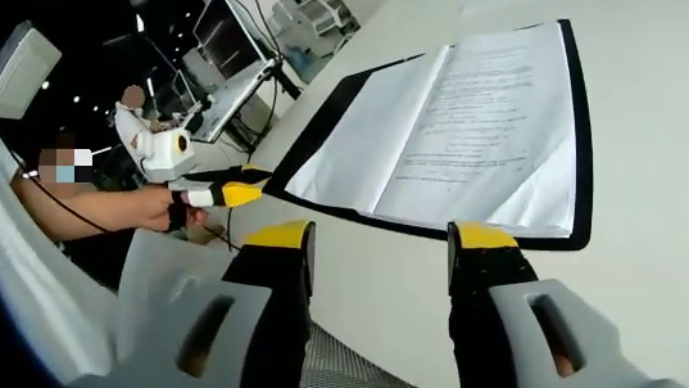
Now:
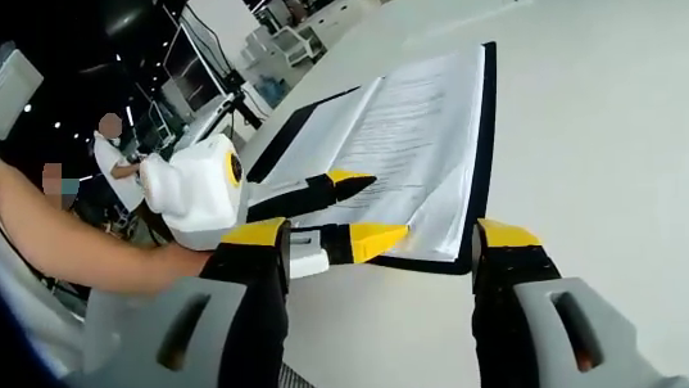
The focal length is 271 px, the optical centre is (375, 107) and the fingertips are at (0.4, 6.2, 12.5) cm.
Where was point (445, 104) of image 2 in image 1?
[536, 78]
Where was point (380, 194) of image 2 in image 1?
[477, 167]
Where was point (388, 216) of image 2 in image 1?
[494, 192]
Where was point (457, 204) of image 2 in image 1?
[570, 179]
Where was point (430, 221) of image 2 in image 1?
[542, 196]
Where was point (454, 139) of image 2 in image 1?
[554, 113]
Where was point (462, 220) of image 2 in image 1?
[574, 196]
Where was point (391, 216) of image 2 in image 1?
[495, 190]
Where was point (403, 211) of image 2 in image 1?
[509, 185]
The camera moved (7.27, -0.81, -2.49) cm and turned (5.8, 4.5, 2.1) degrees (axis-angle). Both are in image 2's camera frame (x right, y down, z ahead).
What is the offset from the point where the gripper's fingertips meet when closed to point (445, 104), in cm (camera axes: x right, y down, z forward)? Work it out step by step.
Same point in image 1: (536, 78)
Lens distortion: too large to triangulate
Depth by eye: about 30.5 cm
Right of the camera: about 8.1 cm
Down from the camera: about -0.3 cm
Offset = (right, down, depth) - fingertips = (8.1, -0.3, 30.5) - (0.4, 6.2, 12.5) = (7.7, -6.5, 18.0) cm
Between the fingers? no
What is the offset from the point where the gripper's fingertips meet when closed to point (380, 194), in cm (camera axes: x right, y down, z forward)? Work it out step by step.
Same point in image 1: (477, 167)
Lens distortion: too large to triangulate
Depth by eye: about 24.6 cm
Right of the camera: about 0.5 cm
Down from the camera: about 8.2 cm
Offset = (right, down, depth) - fingertips = (0.5, 8.2, 24.6) - (0.4, 6.2, 12.5) = (0.1, 2.0, 12.1) cm
Between the fingers? no
